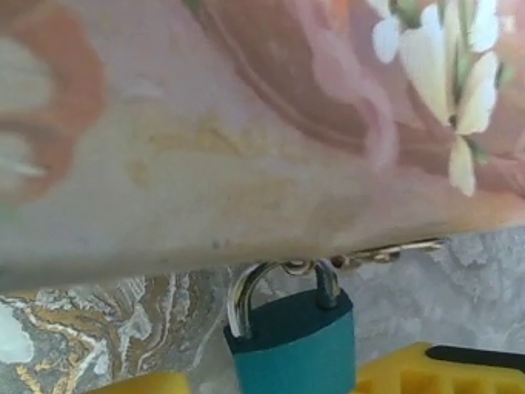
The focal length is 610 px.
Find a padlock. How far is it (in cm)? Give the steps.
Pixel: (294, 356)
Edge pixels: (232, 356), (355, 324)
Apparent span = √((355 − 232)² + (356 − 324)²) = 127 px
Actual span ≈ 2.4 cm
Depth = focal length × actual span ÷ apparent span = 610 × 2.4 ÷ 127 = 11.5 cm
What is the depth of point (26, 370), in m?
0.124
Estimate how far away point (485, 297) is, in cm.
29.7
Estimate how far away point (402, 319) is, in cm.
23.8
